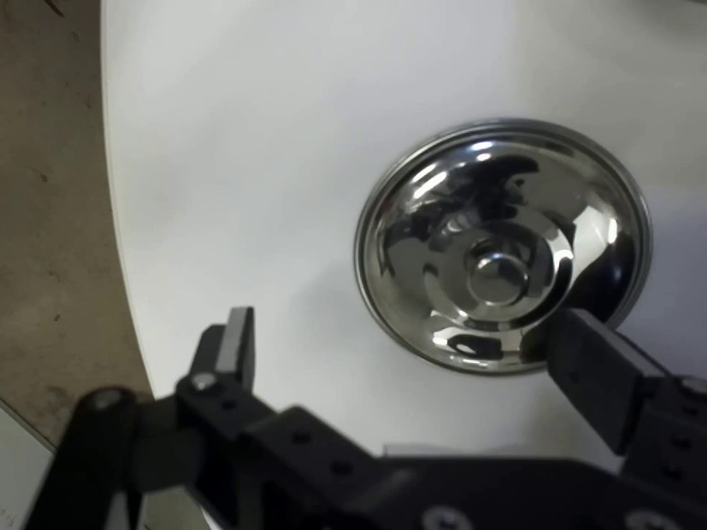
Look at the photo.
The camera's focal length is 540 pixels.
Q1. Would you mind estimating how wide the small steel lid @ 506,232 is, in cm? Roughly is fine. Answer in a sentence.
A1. The true width of the small steel lid @ 506,232 is 10 cm.

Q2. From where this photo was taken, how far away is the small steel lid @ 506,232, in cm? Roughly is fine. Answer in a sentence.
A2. The z-distance from the camera to the small steel lid @ 506,232 is 18 cm.

